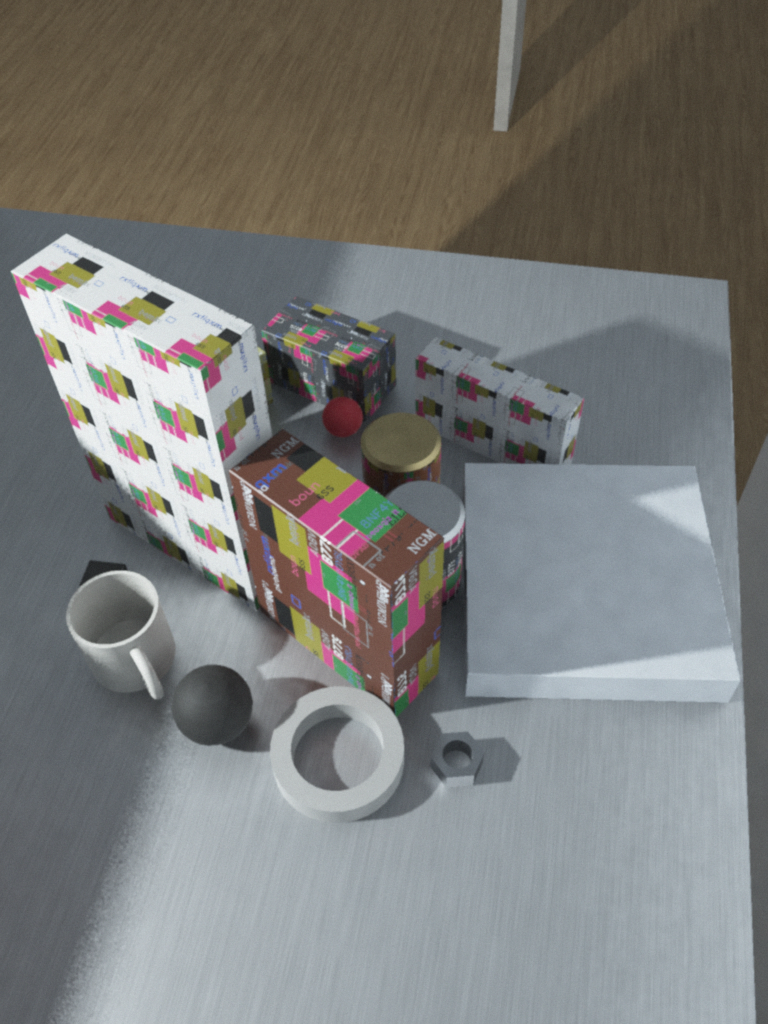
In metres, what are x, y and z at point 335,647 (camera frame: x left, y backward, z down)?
(0.041, -0.823, 0.115)

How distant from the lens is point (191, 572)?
932mm

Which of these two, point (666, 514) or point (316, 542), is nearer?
point (316, 542)

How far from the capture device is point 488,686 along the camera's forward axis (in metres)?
0.827

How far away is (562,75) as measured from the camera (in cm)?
306.6

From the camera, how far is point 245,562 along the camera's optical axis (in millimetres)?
840

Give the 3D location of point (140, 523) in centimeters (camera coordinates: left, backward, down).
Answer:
(23.5, -93.1, 1.1)

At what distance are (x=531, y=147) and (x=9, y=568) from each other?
2322 mm

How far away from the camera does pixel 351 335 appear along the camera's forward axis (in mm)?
1022

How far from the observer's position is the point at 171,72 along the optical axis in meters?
3.136

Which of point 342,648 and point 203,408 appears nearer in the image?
point 203,408

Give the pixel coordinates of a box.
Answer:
(342,568)

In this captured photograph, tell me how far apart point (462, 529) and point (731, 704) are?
0.276 meters

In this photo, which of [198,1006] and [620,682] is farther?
[620,682]

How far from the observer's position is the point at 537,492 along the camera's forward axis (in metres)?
0.931

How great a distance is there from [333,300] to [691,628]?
59.5 cm

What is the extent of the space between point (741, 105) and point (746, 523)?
202.5 cm

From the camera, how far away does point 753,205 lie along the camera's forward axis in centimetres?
261.4
